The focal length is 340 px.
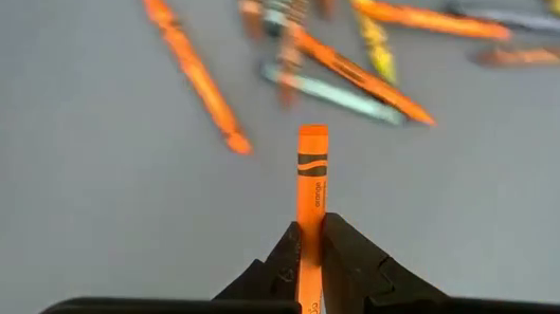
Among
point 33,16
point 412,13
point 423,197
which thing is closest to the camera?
point 33,16

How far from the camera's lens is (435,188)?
0.214 m

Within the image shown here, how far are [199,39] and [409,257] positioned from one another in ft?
0.583

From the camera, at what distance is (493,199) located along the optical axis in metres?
0.223

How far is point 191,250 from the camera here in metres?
0.187

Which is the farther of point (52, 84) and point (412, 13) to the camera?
point (412, 13)

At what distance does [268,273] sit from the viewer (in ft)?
0.218

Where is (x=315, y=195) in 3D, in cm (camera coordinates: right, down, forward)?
(1.0, 1.1, 9.9)

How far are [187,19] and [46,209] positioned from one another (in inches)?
4.83

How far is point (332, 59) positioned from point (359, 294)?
0.148 metres

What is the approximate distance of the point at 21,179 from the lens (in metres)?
0.166

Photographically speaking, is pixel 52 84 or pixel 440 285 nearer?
pixel 52 84

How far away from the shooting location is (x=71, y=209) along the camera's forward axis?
0.566 ft

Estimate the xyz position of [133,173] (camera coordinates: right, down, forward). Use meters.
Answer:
(-0.077, 0.009, 0.177)

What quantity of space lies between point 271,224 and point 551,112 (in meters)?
0.190

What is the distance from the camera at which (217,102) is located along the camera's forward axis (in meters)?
0.175

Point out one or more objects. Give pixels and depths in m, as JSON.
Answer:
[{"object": "orange crayon", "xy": [312, 179], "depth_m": 0.099}]

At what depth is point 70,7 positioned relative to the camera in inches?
6.43
